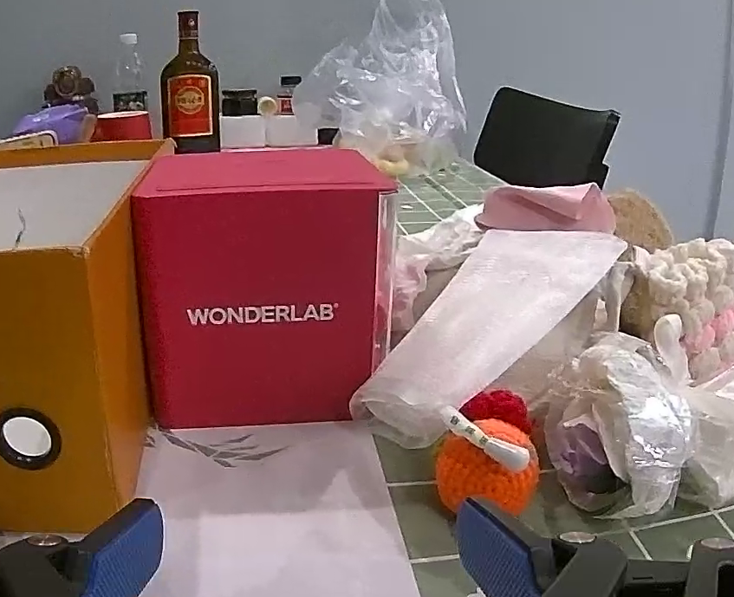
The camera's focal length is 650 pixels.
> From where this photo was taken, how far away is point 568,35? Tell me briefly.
Roughly 1294 mm from the viewpoint.
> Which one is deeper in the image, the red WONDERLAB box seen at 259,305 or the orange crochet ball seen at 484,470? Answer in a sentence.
The red WONDERLAB box, it's more distant.
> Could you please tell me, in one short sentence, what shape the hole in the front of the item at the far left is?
The hole is round, with a dark ring around it.
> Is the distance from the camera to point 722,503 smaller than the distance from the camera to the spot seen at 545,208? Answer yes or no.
Yes.
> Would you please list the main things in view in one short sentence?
In view are boxes, bottles, plastic bags, a crocheted item, a sheet of paper, a black chair back and gripper jaws.
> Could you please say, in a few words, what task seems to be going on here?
Possibly picking up or sorting tabletop items
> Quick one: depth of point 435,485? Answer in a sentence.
It's about 282 mm away.
